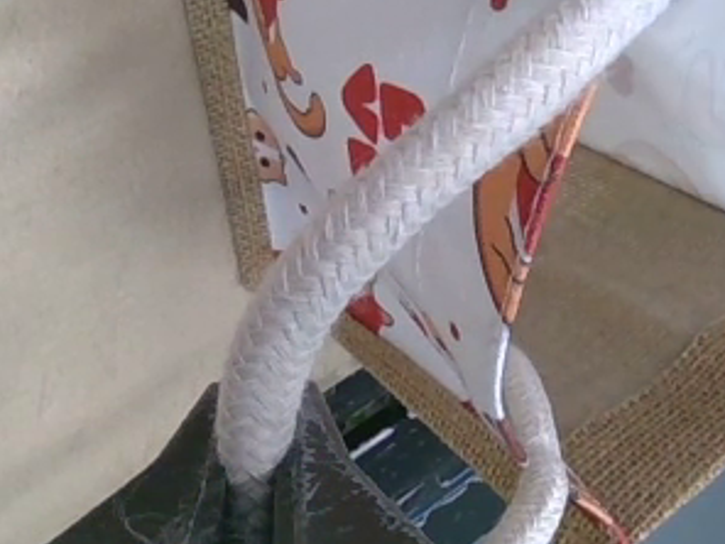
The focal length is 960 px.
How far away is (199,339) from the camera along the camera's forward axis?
0.32m

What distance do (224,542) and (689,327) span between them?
0.18 m

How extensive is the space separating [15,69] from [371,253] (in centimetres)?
17.4

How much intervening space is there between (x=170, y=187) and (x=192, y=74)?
0.04 metres

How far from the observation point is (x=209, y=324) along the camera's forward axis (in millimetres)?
318

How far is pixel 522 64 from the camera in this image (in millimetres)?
93

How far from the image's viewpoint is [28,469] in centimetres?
29.9

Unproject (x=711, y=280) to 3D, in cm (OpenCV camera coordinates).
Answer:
(9.2, 0.2, 25.6)

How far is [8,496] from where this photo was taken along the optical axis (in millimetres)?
298

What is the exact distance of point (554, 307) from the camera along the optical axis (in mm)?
255

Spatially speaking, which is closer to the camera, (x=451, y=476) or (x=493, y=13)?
(x=493, y=13)

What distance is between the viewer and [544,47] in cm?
9.3

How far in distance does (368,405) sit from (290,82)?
200 mm

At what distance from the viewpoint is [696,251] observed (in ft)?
0.88

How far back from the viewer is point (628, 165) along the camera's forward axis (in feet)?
1.02

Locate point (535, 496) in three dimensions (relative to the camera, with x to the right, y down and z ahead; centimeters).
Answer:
(2.9, 3.8, 16.3)

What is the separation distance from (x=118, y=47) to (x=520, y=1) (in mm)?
143

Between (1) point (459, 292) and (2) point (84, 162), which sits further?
(2) point (84, 162)

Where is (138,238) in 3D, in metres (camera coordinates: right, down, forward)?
(-0.068, -0.010, 0.284)

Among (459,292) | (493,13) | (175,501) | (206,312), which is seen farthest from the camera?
(206,312)

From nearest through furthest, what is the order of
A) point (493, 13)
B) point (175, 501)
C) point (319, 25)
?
point (175, 501) → point (493, 13) → point (319, 25)

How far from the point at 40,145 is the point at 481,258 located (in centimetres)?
14.2

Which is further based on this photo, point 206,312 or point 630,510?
point 206,312
